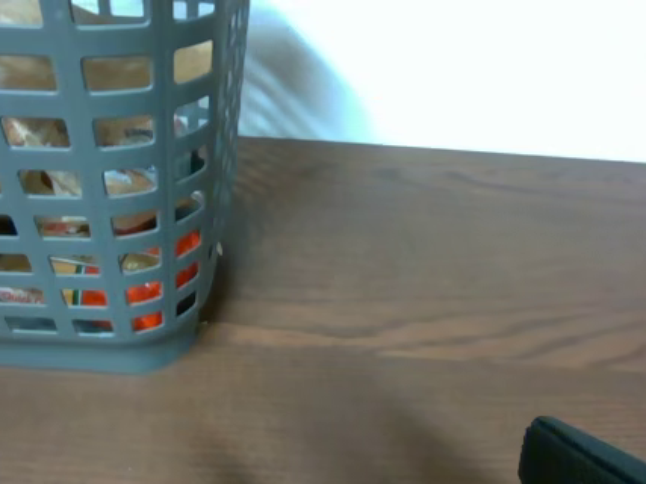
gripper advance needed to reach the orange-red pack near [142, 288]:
0.15m
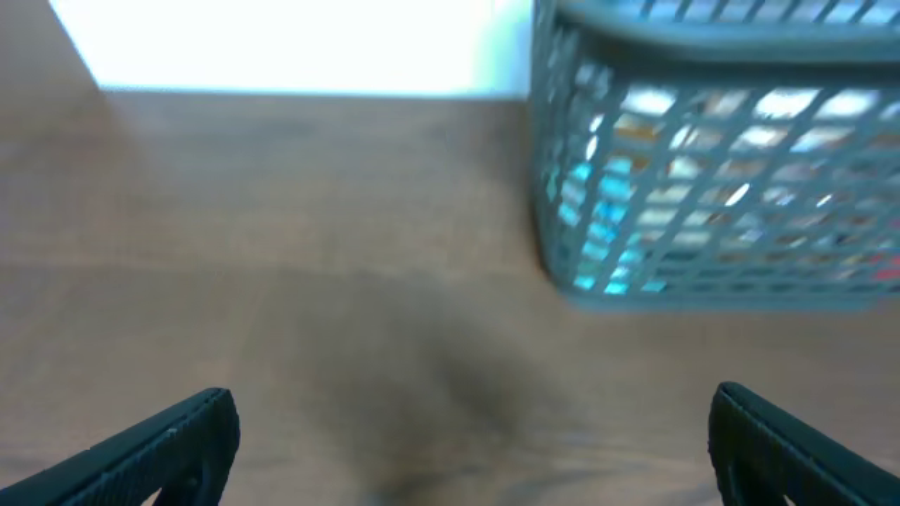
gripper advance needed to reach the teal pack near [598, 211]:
0.24m
